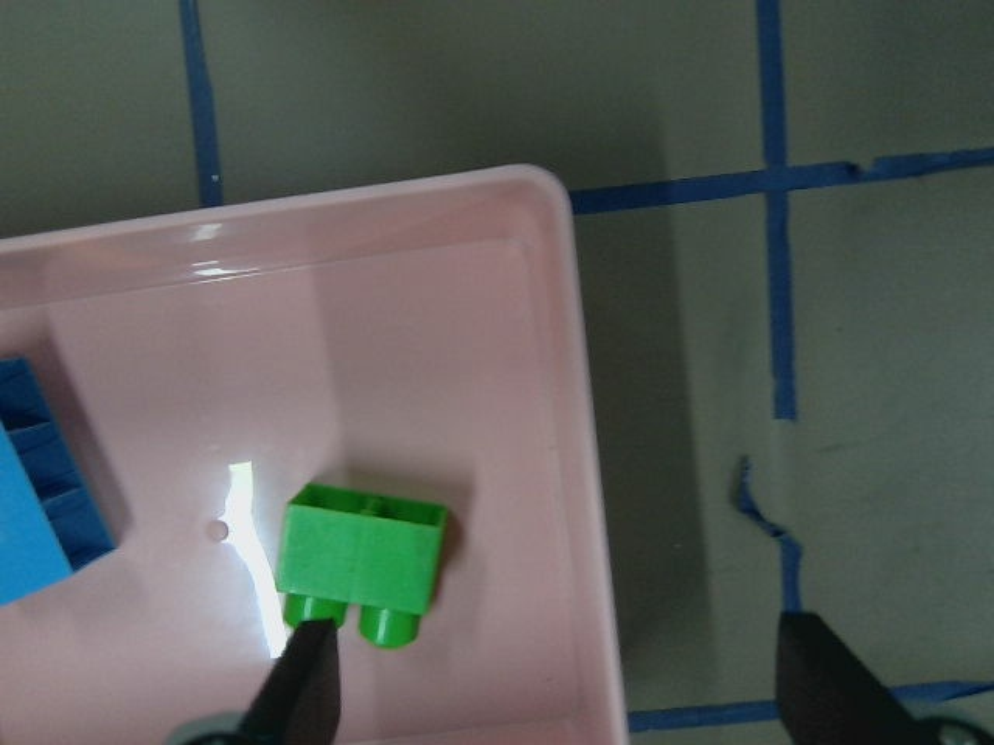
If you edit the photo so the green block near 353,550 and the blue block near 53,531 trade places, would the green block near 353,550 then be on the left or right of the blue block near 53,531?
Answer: left
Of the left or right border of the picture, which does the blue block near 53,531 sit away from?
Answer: right
